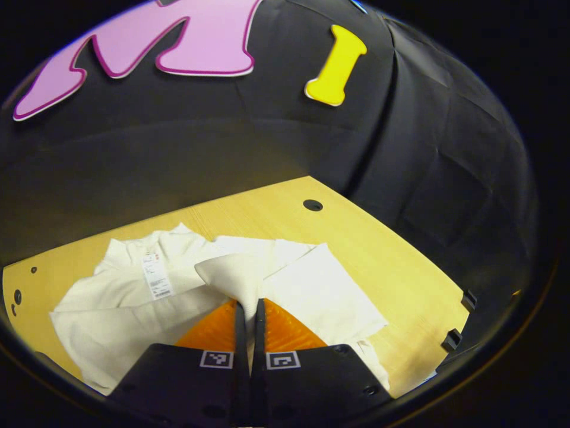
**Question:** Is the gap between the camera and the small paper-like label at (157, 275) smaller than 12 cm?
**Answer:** no

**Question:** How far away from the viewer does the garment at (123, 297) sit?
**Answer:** 17.9 cm

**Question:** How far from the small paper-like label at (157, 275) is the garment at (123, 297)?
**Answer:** 7.4 cm

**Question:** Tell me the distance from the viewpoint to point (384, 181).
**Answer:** 63.4 cm

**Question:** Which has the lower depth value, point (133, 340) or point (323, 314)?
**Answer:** point (133, 340)

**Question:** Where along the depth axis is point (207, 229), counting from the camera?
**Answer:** 35.6 cm

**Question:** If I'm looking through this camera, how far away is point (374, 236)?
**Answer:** 44.1 cm

